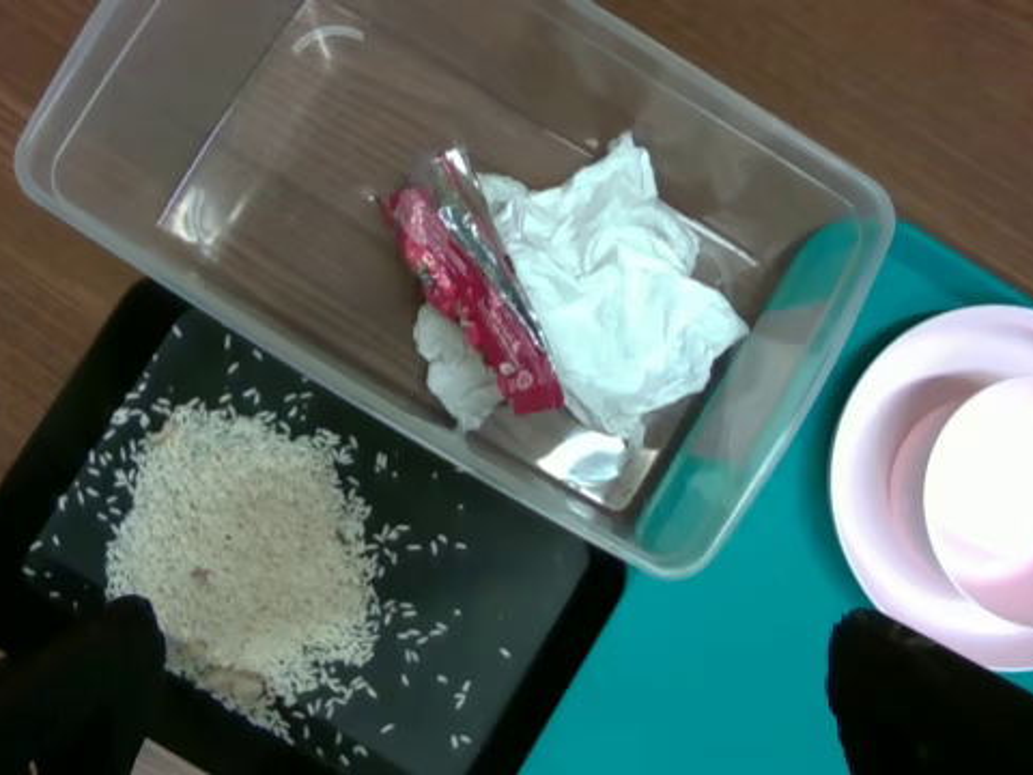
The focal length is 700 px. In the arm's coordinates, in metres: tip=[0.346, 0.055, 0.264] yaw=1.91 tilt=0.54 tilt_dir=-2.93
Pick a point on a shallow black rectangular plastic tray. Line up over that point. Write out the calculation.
Shallow black rectangular plastic tray: at (532, 584)
Where the gripper would land: (458, 495)
Error right in the picture: about 0.039 m
Error up in the picture: about -0.046 m
Picture right, in the arm's axes = (cos(yaw), sin(yaw)) = (cos(1.91), sin(1.91)) = (-0.333, 0.943)
Picture up, in the arm's axes = (-sin(yaw), cos(yaw)) = (-0.943, -0.333)
Move = error right * picture right + error up * picture up = 0.039 * (-0.333, 0.943) + (-0.046) * (-0.943, -0.333) = (0.030, 0.052) m
Goal = tip + move = (0.346, 0.055) + (0.030, 0.052) = (0.376, 0.107) m
Length of the move = sqrt(0.030^2 + 0.052^2) = 0.060 m
Lined up before moving (within 0.02 m)? 0.060 >= 0.02, so no
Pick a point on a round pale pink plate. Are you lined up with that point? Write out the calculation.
Round pale pink plate: at (982, 345)
Where the gripper would land: (458, 495)
Error right in the picture: about 0.279 m
Error up in the picture: about 0.083 m
Picture right, in the arm's axes = (cos(yaw), sin(yaw)) = (cos(1.91), sin(1.91)) = (-0.333, 0.943)
Picture up, in the arm's axes = (-sin(yaw), cos(yaw)) = (-0.943, -0.333)
Move = error right * picture right + error up * picture up = 0.279 * (-0.333, 0.943) + 0.083 * (-0.943, -0.333) = (-0.171, 0.235) m
Goal = tip + move = (0.346, 0.055) + (-0.171, 0.235) = (0.175, 0.290) m
Length of the move = sqrt((-0.171)^2 + 0.235^2) = 0.291 m
Lined up (within 0.02 m)? 0.291 >= 0.02, so no
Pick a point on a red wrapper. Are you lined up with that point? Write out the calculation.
Red wrapper: at (437, 207)
Where the gripper would land: (458, 495)
Error right in the picture: about -0.012 m
Error up in the picture: about 0.136 m
Picture right, in the arm's axes = (cos(yaw), sin(yaw)) = (cos(1.91), sin(1.91)) = (-0.333, 0.943)
Picture up, in the arm's axes = (-sin(yaw), cos(yaw)) = (-0.943, -0.333)
Move = error right * picture right + error up * picture up = -0.012 * (-0.333, 0.943) + 0.136 * (-0.943, -0.333) = (-0.124, -0.057) m
Goal = tip + move = (0.346, 0.055) + (-0.124, -0.057) = (0.222, -0.002) m
Length of the move = sqrt((-0.124)^2 + (-0.057)^2) = 0.136 m
Lined up (within 0.02 m)? 0.136 >= 0.02, so no
